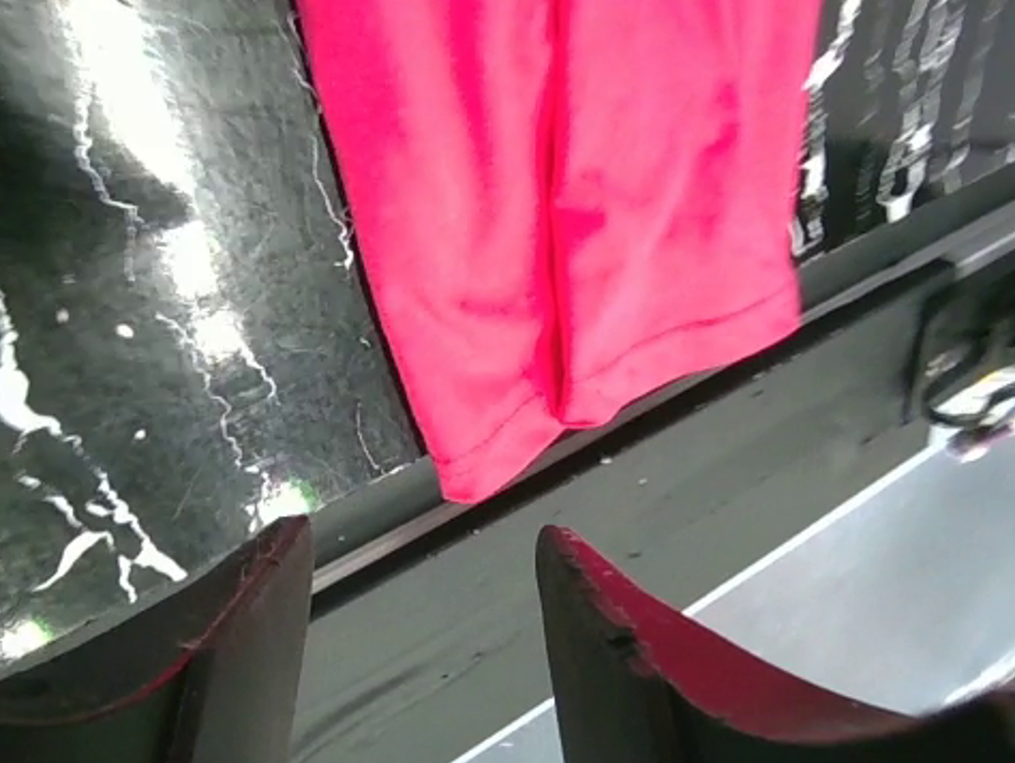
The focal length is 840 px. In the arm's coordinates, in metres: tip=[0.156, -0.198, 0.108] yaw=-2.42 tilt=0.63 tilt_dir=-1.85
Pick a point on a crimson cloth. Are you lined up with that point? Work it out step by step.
Crimson cloth: pixel (564, 88)
Where the gripper would land, going straight down: (228, 330)
Gap right in the image: about 0.095 m
Gap up in the image: about 0.056 m
Image right, in the arm's axes = (cos(yaw), sin(yaw)) = (cos(-2.42), sin(-2.42)) = (-0.751, -0.661)
Image up, in the arm's axes = (-sin(yaw), cos(yaw)) = (0.661, -0.751)
Move = gap right * image right + gap up * image up = 0.095 * (-0.751, -0.661) + 0.056 * (0.661, -0.751) = (-0.034, -0.105) m
New position = tip + move = (0.156, -0.198) + (-0.034, -0.105) = (0.122, -0.303) m
Distance to move = sqrt((-0.034)^2 + (-0.105)^2) = 0.110 m
Lined up (within 0.02 m)? 0.110 >= 0.02, so no
